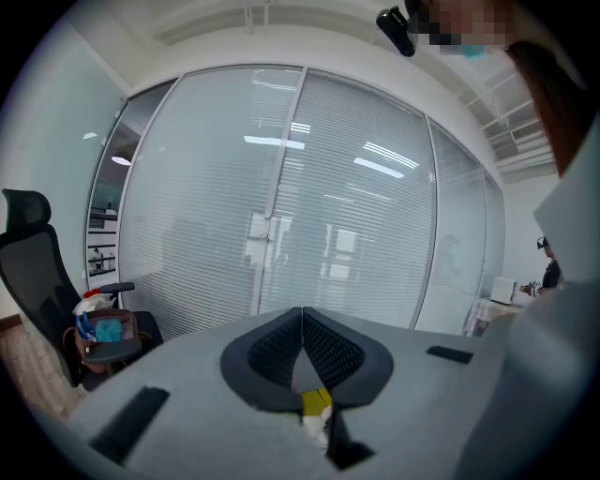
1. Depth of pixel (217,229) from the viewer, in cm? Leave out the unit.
64.1
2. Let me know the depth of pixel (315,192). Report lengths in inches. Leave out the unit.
27.2
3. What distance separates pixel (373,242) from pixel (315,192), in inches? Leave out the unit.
16.3
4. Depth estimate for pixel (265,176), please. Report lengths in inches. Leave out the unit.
26.0
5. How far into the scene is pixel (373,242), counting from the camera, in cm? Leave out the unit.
72.3
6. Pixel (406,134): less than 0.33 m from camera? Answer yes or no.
No.
